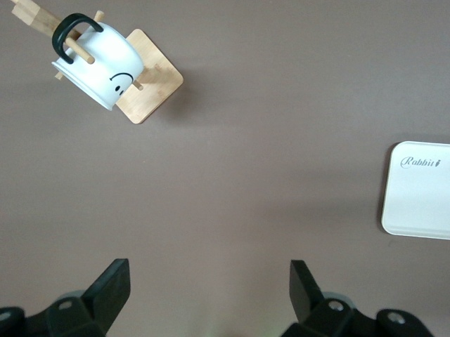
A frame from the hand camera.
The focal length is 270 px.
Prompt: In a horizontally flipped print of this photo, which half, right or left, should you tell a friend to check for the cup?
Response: Right.

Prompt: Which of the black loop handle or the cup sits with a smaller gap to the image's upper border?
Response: The black loop handle.

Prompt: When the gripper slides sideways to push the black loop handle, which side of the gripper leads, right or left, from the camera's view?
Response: Left.

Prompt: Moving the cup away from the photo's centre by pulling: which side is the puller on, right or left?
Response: Left.

